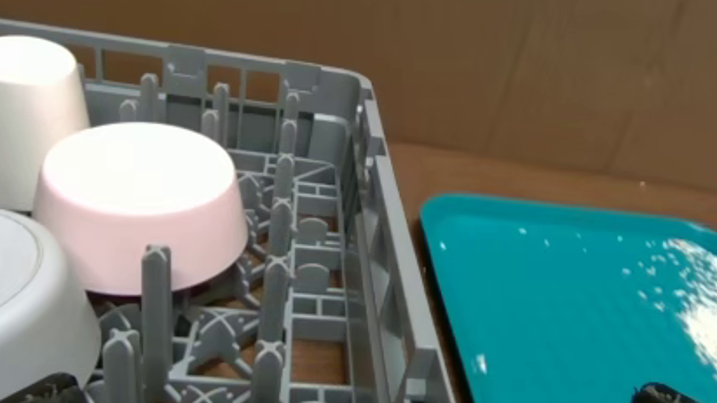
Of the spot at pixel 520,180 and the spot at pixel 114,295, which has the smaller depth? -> the spot at pixel 114,295
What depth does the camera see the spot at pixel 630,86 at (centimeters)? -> 59.9 centimetres
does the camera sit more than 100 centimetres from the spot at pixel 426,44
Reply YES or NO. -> NO
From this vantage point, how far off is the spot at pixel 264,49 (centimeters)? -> 58.5 centimetres
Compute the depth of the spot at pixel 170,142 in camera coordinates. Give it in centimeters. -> 32.7 centimetres
